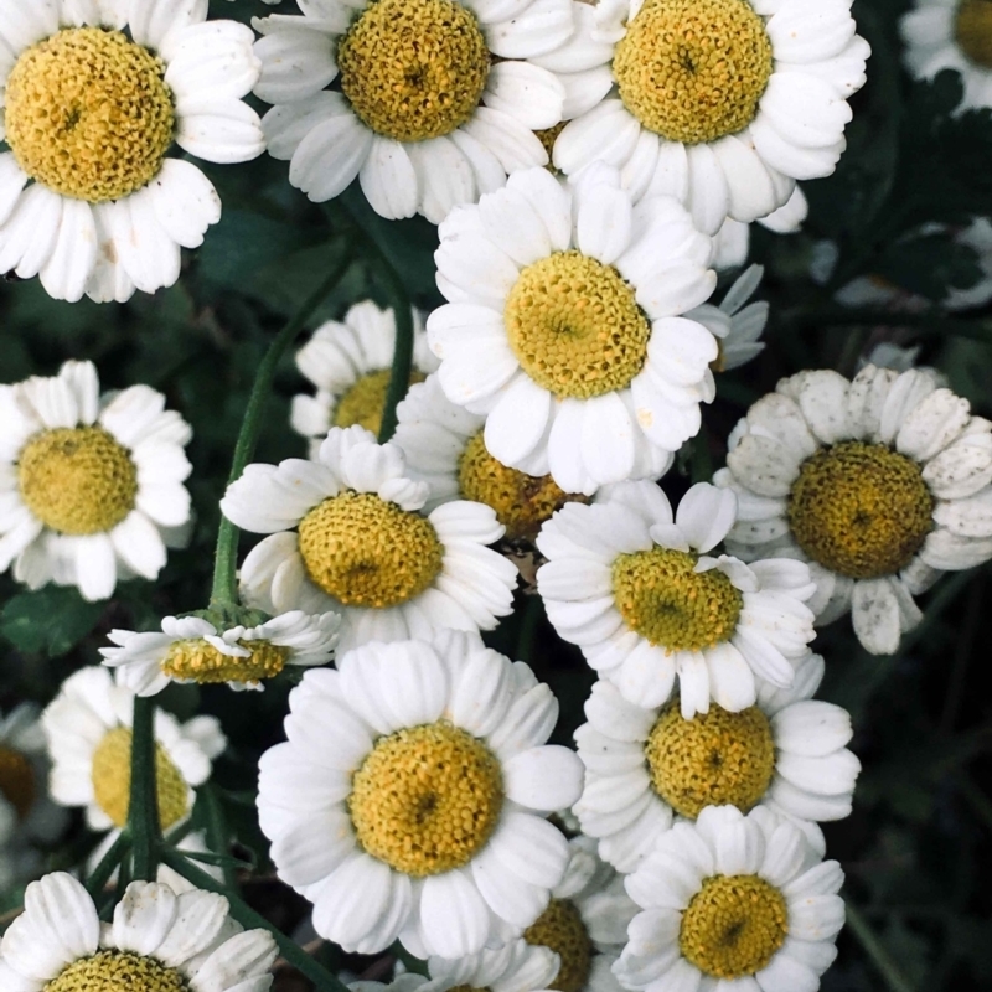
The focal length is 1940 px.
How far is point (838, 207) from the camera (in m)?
0.169
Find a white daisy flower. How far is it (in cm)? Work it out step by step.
Position in the image: (575, 327)
Opposite edges: (526, 171), (625, 476)
Span in pixels = sqrt((625 - 526)^2 + (476 - 171)^2) = 321 px
Actual span ≈ 2.1 cm
Depth = focal length * actual span / span in pixels = 1940 * 2.1 / 321 = 12.7 cm
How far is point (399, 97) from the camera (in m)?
0.132
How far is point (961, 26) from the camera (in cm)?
17.7
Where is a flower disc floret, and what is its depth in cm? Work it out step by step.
Position in the image: (427, 799)
Opposite edges: (366, 851), (486, 747)
Span in pixels = sqrt((486 - 366)^2 + (851 - 747)^2) = 159 px
Actual span ≈ 1.0 cm
Depth = focal length * actual span / span in pixels = 1940 * 1.0 / 159 = 12.2 cm
